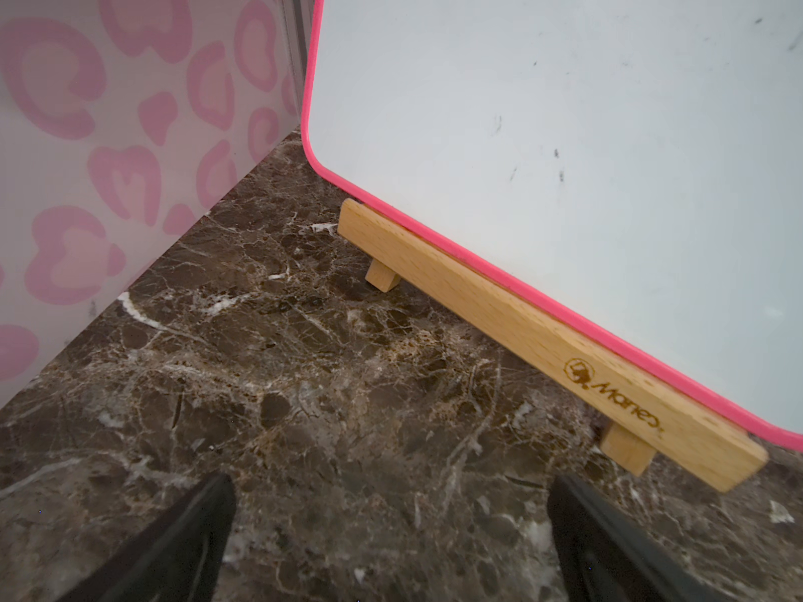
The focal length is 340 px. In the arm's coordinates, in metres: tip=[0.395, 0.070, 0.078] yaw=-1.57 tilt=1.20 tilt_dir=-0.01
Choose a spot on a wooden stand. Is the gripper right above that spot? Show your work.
Wooden stand: at (659, 421)
Spot straight below the gripper: (386, 534)
Error right in the image ≈ 0.094 m
Error up in the image ≈ 0.022 m
Image right, in the arm's axes = (cos(yaw), sin(yaw)) = (cos(-1.57), sin(-1.57)) = (0.001, -1.000)
Image up, in the arm's axes = (-sin(yaw), cos(yaw)) = (1.000, 0.001)
Move = error right × image right + error up × image up = 0.094 × (0.001, -1.000) + 0.022 × (1.000, 0.001) = (0.022, -0.094) m
Goal = tip + move = (0.395, 0.070) + (0.022, -0.094) = (0.417, -0.024) m
Length of the move = √(0.022² + (-0.094)²) = 0.097 m
Lined up (within 0.02 m)? 0.097 ≥ 0.02, so no
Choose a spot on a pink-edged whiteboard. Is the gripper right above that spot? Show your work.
Pink-edged whiteboard: at (636, 155)
Spot straight below the gripper: (386, 534)
Error right in the image ≈ 0.076 m
Error up in the image ≈ 0.074 m
Image right, in the arm's axes = (cos(yaw), sin(yaw)) = (cos(-1.57), sin(-1.57)) = (0.001, -1.000)
Image up, in the arm's axes = (-sin(yaw), cos(yaw)) = (1.000, 0.001)
Move = error right × image right + error up × image up = 0.076 × (0.001, -1.000) + 0.074 × (1.000, 0.001) = (0.074, -0.076) m
Goal = tip + move = (0.395, 0.070) + (0.074, -0.076) = (0.469, -0.006) m
Length of the move = √(0.074² + (-0.076)²) = 0.106 m
Lined up (within 0.02 m)? 0.106 ≥ 0.02, so no
